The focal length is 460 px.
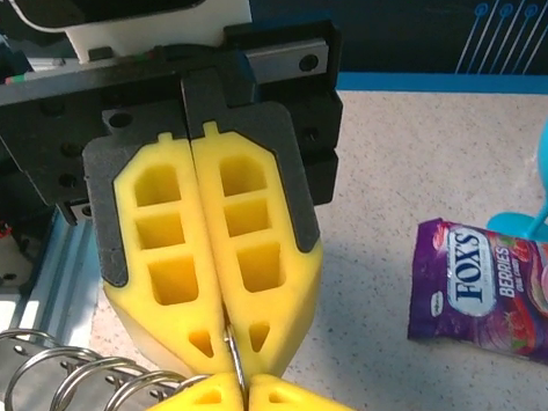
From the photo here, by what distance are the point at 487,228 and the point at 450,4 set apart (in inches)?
14.28

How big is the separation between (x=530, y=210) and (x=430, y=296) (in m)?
0.20

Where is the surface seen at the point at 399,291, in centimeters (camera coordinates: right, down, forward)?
(10.9, 7.5, 40.1)

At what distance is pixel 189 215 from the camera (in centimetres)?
10.4

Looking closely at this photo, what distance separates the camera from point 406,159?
0.55 meters

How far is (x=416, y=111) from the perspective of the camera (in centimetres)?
62.7

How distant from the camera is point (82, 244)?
0.41 metres

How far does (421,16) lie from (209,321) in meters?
0.68

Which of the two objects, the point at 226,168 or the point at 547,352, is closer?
the point at 226,168

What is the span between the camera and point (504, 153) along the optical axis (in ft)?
1.88

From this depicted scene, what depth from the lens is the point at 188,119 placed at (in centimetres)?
11.7

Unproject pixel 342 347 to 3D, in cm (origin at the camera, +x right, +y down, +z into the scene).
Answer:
(5.3, 11.2, 35.4)

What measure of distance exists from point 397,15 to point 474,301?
457 mm

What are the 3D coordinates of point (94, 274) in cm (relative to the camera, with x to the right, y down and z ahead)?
(-15.8, 6.1, 38.6)

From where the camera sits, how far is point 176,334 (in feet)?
0.31

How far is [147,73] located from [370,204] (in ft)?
1.26

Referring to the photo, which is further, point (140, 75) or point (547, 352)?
point (547, 352)

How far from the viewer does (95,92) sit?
120 mm

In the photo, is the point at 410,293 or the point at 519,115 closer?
the point at 410,293

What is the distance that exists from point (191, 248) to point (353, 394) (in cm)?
27.0

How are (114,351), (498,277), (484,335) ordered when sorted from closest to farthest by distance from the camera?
(114,351)
(484,335)
(498,277)

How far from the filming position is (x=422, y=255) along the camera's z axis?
16.74 inches

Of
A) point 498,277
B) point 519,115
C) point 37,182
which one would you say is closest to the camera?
point 37,182
